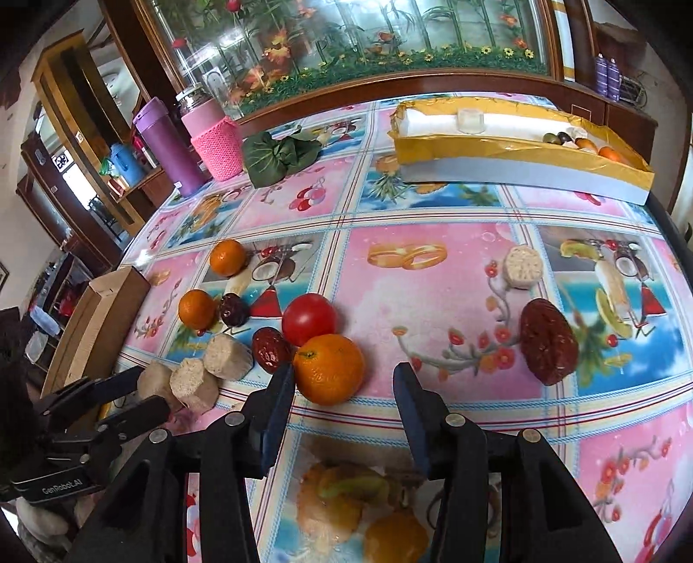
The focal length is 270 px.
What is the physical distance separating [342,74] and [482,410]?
4.329ft

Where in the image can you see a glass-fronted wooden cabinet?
(346, 39)

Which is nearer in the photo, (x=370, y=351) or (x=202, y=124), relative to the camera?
(x=370, y=351)

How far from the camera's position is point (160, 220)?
1.380 feet

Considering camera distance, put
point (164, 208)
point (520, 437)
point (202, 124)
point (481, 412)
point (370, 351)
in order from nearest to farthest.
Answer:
point (520, 437)
point (481, 412)
point (370, 351)
point (202, 124)
point (164, 208)

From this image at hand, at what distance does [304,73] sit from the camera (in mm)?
902

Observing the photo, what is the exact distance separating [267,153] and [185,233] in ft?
0.521

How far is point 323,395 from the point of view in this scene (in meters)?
0.115

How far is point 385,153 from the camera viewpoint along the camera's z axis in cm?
28.0

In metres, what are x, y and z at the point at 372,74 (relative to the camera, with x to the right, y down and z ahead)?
(0.133, -0.985, 0.852)

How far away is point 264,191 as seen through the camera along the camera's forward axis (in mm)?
309

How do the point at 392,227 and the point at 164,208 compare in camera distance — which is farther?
the point at 164,208

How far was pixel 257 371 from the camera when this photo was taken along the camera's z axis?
6.15 inches

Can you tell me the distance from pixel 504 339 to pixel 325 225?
0.535ft

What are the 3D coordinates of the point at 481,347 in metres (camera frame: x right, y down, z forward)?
(0.073, 0.026, 0.124)

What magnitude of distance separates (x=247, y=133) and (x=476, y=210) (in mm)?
1354

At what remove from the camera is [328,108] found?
0.971 m

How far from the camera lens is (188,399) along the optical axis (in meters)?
0.137
